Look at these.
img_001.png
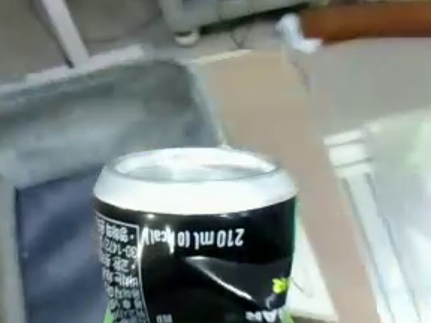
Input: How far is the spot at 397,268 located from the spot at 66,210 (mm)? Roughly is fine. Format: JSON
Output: {"value_mm": 357}
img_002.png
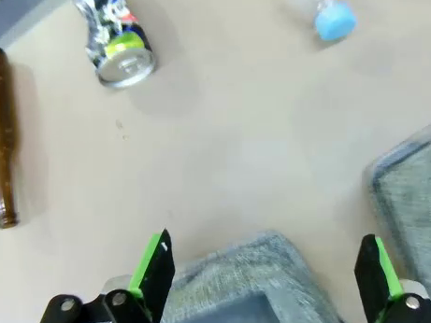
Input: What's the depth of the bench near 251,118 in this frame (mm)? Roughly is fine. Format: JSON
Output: {"value_mm": 278}
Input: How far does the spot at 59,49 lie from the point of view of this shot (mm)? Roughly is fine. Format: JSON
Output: {"value_mm": 328}
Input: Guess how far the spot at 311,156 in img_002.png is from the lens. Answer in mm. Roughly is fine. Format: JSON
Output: {"value_mm": 266}
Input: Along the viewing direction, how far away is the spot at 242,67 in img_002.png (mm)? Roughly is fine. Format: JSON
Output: {"value_mm": 283}
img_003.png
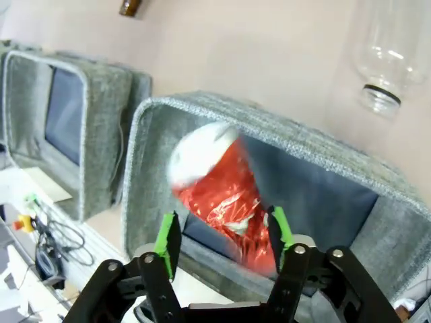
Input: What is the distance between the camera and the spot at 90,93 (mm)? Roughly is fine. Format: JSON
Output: {"value_mm": 234}
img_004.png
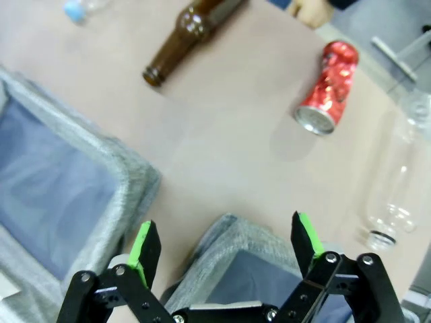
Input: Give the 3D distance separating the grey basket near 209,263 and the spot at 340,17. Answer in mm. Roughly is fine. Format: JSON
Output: {"value_mm": 1713}
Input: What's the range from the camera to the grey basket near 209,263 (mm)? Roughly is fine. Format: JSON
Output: {"value_mm": 167}
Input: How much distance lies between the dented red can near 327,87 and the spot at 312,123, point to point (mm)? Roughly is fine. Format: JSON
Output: {"value_mm": 50}
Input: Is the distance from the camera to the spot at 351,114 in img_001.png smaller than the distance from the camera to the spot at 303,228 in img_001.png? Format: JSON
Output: {"value": false}
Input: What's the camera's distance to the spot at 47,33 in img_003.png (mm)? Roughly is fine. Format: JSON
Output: {"value_mm": 405}
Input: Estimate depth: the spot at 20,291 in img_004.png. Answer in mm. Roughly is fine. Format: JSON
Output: {"value_mm": 208}
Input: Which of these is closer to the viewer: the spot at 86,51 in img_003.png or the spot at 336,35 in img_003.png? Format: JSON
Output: {"value": "spot at 336,35 in img_003.png"}
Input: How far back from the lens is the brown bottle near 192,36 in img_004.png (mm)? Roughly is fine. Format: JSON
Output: {"value_mm": 252}
